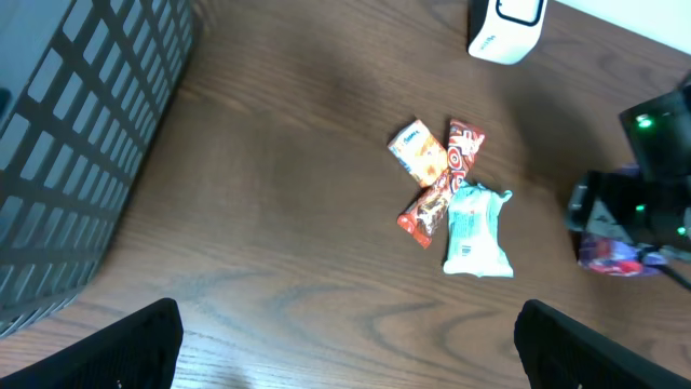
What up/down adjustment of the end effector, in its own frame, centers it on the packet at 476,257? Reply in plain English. Shift 18.7cm down.
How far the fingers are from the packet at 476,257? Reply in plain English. roughly 37.5cm
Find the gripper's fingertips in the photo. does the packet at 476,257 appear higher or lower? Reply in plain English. In the photo, the packet at 476,257 appears higher than the gripper's fingertips.
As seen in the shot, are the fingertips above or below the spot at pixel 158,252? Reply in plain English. In the shot, the fingertips are below the spot at pixel 158,252.
